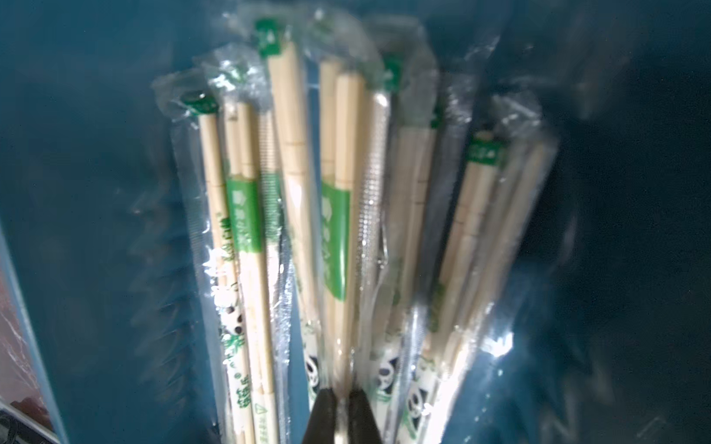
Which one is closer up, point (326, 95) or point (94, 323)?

Point (326, 95) is nearer the lens.

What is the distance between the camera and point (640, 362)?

Maybe 0.068 m.

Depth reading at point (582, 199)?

Looks like 0.079 m.

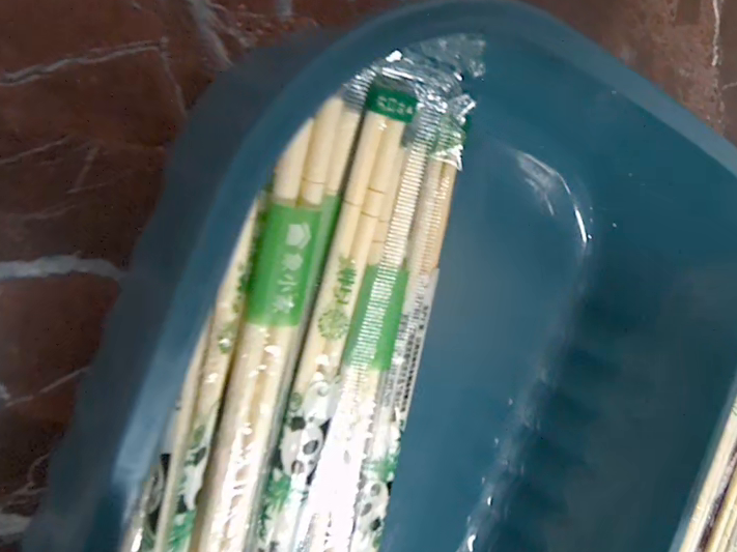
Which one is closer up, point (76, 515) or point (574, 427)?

Point (76, 515) is nearer the lens.

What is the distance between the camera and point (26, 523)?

Maybe 0.175 m.

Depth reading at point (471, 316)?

Looks like 0.218 m.

